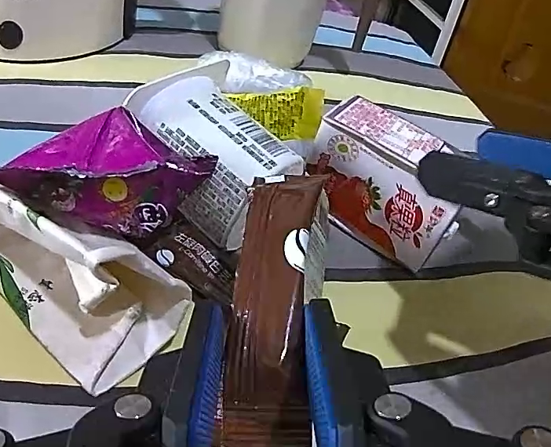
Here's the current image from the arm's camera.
Between the strawberry milk carton seen at <381, 181> and pixel <430, 385>, the more distant from the lens is the strawberry milk carton seen at <381, 181>.
Between the brown coffee sachet seen at <271, 307> and the yellow wrapper seen at <279, 110>, the more distant from the lens is the yellow wrapper.
Between the white paper bag seen at <67, 291> and the white yogurt cup seen at <209, 142>, the more distant from the lens is the white yogurt cup.
Between pixel <209, 209> and the purple wrapper seen at <107, 173>, the more distant from the lens is pixel <209, 209>.
Between pixel <333, 29> and pixel <178, 147>, the more distant from the lens is pixel <333, 29>.
Between pixel <508, 292> and pixel <19, 370>, the more distant from the lens is pixel <508, 292>.
